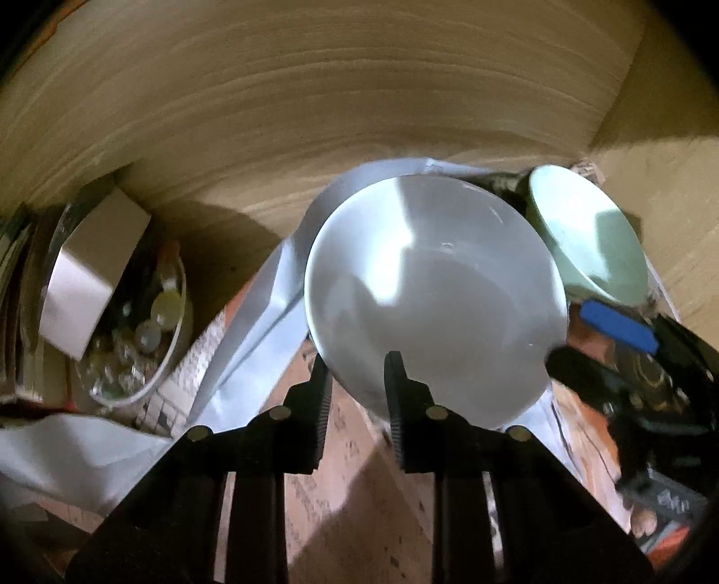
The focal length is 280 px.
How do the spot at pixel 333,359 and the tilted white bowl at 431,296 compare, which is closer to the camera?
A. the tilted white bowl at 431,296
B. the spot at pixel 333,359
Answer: B. the spot at pixel 333,359
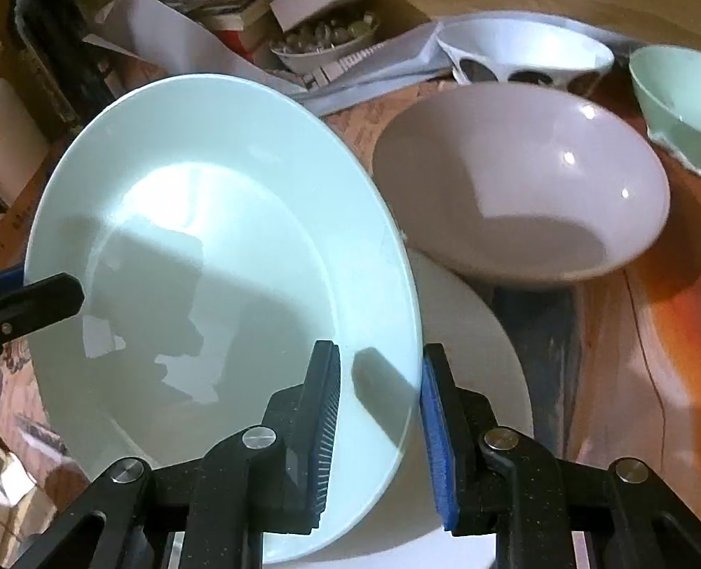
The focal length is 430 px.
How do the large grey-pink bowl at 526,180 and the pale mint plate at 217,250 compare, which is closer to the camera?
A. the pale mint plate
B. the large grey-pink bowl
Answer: A. the pale mint plate
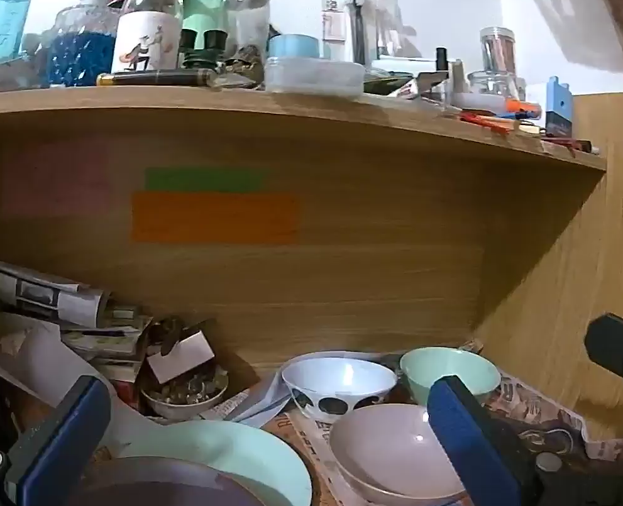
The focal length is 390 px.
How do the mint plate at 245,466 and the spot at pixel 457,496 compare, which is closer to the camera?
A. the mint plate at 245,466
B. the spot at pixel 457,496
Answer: B. the spot at pixel 457,496
